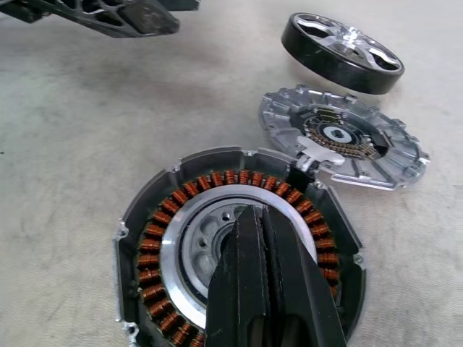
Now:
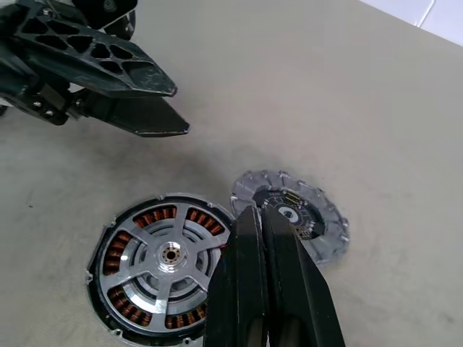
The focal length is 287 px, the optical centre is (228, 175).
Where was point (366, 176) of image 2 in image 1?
[431, 89]
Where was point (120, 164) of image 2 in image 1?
[112, 98]
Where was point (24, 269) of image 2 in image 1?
out of view
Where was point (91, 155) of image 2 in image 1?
[76, 92]
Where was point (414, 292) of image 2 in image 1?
out of view
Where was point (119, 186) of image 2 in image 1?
[113, 124]
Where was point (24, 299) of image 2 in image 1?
out of view
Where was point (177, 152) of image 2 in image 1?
[183, 80]
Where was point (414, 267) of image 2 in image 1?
out of view
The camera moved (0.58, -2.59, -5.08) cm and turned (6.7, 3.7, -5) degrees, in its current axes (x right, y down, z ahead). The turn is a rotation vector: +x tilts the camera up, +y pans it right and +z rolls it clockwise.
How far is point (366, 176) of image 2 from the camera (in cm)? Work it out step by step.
In image 1: (431, 89)
Lens distortion: small
With the camera's turn undone = (431, 89) rotated by (-6.7, -3.7, 5) degrees = (405, 143)
Shift in x = 405 - 366 = 39 px
Pixels from centre = 405 - 228 = 177 px
Depth = (focal length × move right - pixels from centre × move ahead) / shift = (287 × 0.58 - 177 × (-5.08)) / 39 = (166.46 - (-899.16)) / 39 = 1065.62 / 39 = 27.3 cm
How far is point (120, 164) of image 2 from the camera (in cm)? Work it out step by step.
In image 1: (112, 98)
Lens distortion: small
With the camera's turn undone = (112, 98) rotated by (-6.7, -3.7, 5) degrees = (99, 121)
Shift in y = 121 - 164 = -43 px
Pixels from centre = 121 - 175 = -54 px
Depth = (focal length × move down - pixels from centre × move ahead) / shift = (287 × (-2.59) - (-54) × (-5.08)) / (-43) = (-743.33 - 274.32) / (-43) = -1017.65 / (-43) = 23.7 cm
